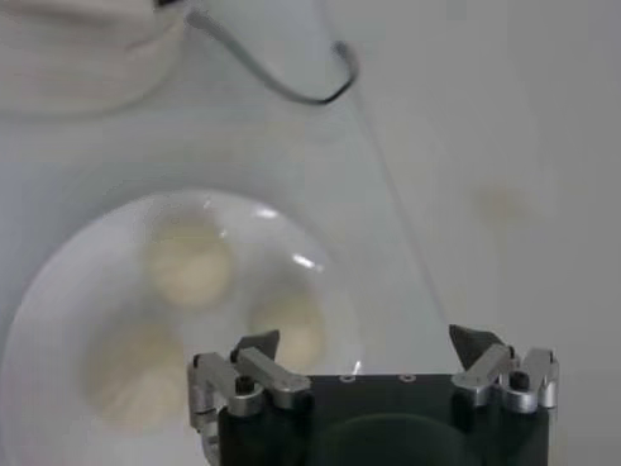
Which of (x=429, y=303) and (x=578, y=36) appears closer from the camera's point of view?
(x=578, y=36)

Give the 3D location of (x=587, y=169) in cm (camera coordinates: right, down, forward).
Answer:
(28.3, -6.5, 40.0)

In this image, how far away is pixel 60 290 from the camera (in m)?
0.344

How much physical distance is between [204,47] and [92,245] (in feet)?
0.923

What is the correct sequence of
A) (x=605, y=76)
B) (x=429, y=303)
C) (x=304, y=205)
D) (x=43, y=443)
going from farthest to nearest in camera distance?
(x=429, y=303)
(x=304, y=205)
(x=605, y=76)
(x=43, y=443)

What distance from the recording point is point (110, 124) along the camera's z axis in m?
0.428

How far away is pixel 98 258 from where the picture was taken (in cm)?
36.7

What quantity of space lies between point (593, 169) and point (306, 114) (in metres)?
0.348

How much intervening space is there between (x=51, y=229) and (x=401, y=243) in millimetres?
401

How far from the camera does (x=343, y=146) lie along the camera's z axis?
0.578m

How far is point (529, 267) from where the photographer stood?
18.38 inches

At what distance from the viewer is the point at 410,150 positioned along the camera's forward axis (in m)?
0.573

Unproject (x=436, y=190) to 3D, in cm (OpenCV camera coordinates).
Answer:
(17.1, -5.7, 55.0)

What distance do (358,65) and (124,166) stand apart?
37.1cm

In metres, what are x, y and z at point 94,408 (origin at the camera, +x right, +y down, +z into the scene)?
(-0.169, 0.138, 0.339)

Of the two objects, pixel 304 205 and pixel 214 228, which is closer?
pixel 214 228

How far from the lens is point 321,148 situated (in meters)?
0.556

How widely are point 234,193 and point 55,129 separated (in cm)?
17.2

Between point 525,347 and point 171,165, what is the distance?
1.512 ft

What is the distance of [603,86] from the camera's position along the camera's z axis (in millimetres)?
376

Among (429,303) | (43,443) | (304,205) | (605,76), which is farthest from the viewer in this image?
(429,303)

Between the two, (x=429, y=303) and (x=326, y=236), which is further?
(x=429, y=303)

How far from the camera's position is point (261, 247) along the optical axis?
0.453 metres
